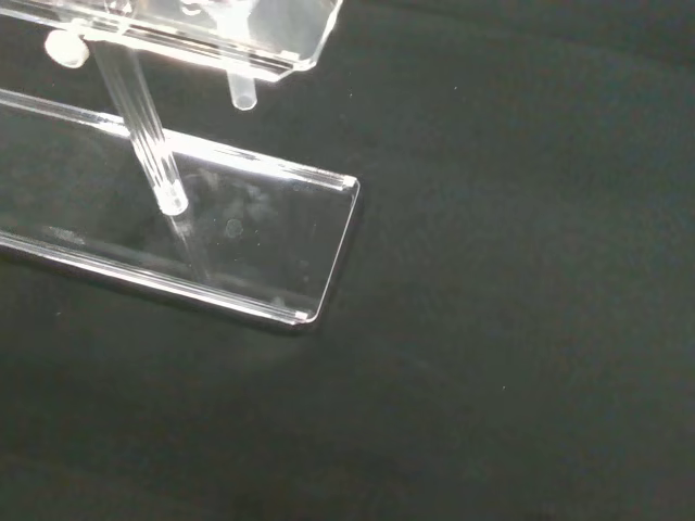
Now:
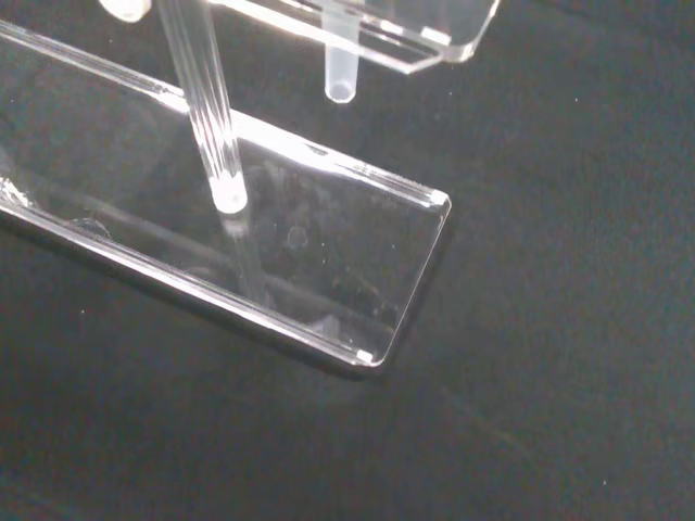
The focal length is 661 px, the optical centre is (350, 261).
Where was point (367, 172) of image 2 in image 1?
[288, 167]
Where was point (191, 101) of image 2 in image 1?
[130, 126]
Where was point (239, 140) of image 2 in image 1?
[174, 154]
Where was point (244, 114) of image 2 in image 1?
[177, 132]
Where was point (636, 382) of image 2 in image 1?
[522, 307]
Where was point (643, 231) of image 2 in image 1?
[518, 188]
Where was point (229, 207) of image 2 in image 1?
[173, 210]
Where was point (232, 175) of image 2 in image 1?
[172, 183]
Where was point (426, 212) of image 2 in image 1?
[340, 194]
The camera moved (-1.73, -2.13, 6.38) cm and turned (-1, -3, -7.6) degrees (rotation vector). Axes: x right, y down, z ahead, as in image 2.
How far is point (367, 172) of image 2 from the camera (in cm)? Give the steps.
Same point in image 1: (288, 167)
Lens distortion: small
Corrected for the turn = (288, 167) rotated by (1, 3, 7.6) degrees = (336, 150)
Parallax in x = 336 - 367 = -31 px
Pixels from centre = 336 - 350 = -14 px
Depth = (focal length * move right - pixels from centre * move ahead) / parallax = (661 * (-1.73) - (-14) * 6.38) / (-31) = (-1143.53 - (-89.32)) / (-31) = -1054.21 / (-31) = 34.0 cm
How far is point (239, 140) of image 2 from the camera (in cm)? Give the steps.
Same point in image 1: (174, 154)
Lens distortion: small
Corrected for the turn = (174, 154) rotated by (1, 3, 7.6) degrees = (226, 124)
Parallax in y = 124 - 140 = -16 px
Pixels from centre = 124 - 261 = -137 px
Depth = (focal length * move down - pixels from centre * move ahead) / parallax = (661 * (-2.13) - (-137) * 6.38) / (-16) = (-1407.93 - (-874.06)) / (-16) = -533.87 / (-16) = 33.4 cm
